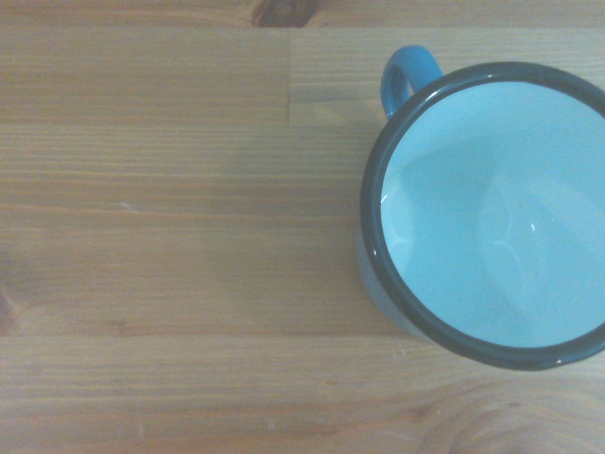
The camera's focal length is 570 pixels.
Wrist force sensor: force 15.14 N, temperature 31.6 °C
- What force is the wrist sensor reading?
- The wrist sensor reads a force of 15.14 N.
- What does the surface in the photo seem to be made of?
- It seems to be made of wood.
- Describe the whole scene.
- The camera looks down on a light brown wooden surface with visible grain and a few knots. A mug with a pale blue inside, a dark rim and a blue handle is on the right, partly cut off by the edge of the photo. The rest of the surface is clear.
- Let me know whether the mug seen at (488, 212) is farther from the camera than 30 cm.
- No
- Is pixel (146, 411) in excess of 31 cm from the lens?
- No
- What is the depth value of pixel (487, 18)? Give it in cm.
- 26.3 cm
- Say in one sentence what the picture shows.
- A mug with a dark rim and a blue handle stands on a wooden surface, seen from above.
- For the log: distance between the mug seen at (488, 212) and pixel (466, 196)? Give it in cm.
- 1.1 cm
